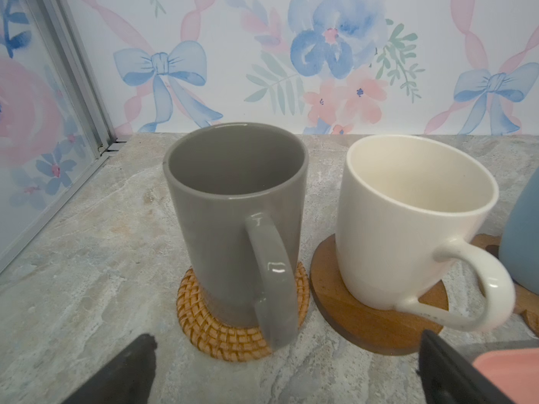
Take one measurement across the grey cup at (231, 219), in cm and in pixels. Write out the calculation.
True span ≈ 12.4 cm
Edges: (225, 323), (238, 123)
Apparent span = √((238 − 225)² + (323 − 123)²) = 200 px
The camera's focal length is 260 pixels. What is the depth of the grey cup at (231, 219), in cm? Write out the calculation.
Depth = focal length × true span ÷ apparent span = 260 × 12.4 ÷ 200 = 16.1 cm
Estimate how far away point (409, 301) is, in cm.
16.5
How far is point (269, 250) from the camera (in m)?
0.107
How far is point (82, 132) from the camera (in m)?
0.411
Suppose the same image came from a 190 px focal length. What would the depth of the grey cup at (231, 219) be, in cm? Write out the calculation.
Depth = focal length × true span ÷ apparent span = 190 × 12.4 ÷ 200 = 11.8 cm
